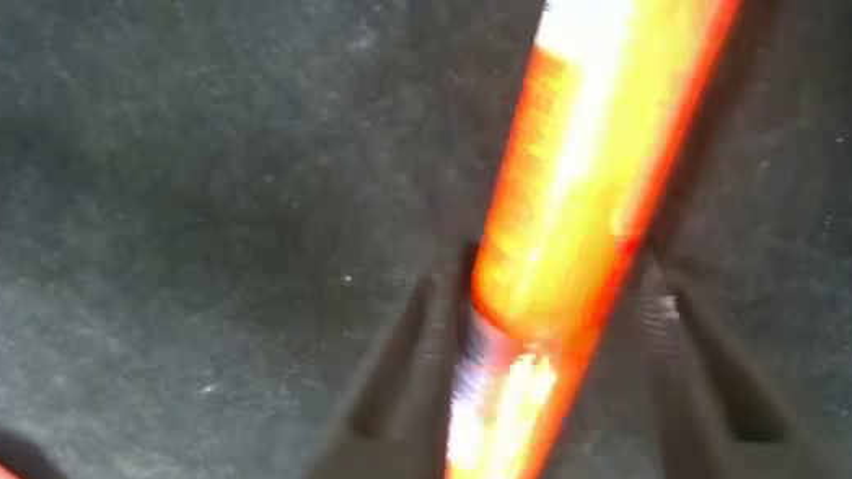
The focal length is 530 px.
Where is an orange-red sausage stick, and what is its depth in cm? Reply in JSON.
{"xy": [624, 54], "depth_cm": 7.9}
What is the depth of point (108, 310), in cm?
14.0
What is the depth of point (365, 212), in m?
0.117
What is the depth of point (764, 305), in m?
0.119
